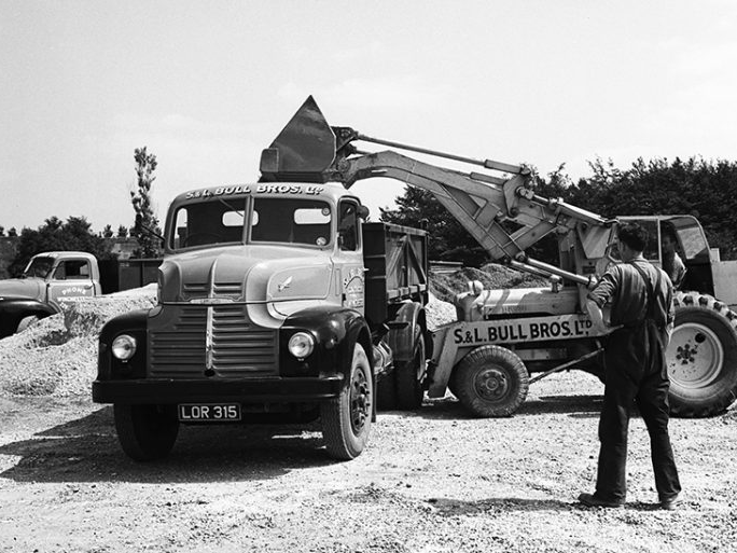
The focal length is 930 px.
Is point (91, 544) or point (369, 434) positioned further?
point (369, 434)

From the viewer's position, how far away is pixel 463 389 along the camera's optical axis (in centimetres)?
1100

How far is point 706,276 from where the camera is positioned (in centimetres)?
1316

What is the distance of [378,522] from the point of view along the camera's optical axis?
6129 millimetres

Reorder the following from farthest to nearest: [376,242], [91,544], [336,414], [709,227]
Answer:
[709,227] > [376,242] > [336,414] > [91,544]

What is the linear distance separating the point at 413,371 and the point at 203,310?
439 centimetres

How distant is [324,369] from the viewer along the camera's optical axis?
800cm

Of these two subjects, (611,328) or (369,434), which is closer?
(611,328)

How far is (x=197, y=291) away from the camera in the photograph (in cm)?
830

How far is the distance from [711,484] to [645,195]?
3956cm

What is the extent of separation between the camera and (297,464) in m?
8.38

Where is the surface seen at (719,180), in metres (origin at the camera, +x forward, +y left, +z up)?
(49.78, -18.65, 5.10)

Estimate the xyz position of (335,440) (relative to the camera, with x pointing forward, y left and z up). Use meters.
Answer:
(8.20, 0.29, -1.44)

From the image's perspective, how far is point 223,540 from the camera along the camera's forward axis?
581cm

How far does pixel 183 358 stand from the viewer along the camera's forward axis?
26.8 ft

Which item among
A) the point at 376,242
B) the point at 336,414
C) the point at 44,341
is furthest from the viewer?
the point at 44,341

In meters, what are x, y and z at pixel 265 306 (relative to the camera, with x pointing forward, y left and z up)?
(8.29, 0.91, -0.27)

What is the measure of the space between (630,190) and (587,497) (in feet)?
136

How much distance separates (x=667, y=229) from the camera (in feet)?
43.6

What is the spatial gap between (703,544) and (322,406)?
139 inches

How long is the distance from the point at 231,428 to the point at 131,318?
8.94 feet

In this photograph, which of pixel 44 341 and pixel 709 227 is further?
pixel 709 227

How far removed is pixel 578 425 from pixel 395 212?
32722 mm
